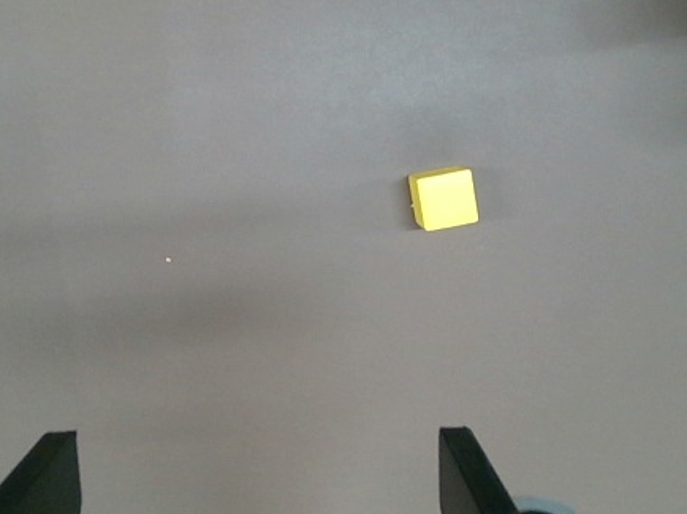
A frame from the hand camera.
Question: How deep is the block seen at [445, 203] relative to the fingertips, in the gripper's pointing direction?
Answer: About 38.6 cm

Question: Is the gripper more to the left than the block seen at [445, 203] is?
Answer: Yes

